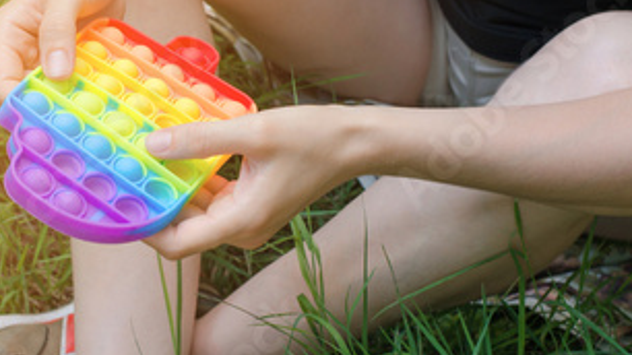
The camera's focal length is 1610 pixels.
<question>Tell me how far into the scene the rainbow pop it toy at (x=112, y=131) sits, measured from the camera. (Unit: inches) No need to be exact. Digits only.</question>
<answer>36</answer>
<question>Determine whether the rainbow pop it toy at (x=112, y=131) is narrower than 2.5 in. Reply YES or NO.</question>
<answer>NO</answer>
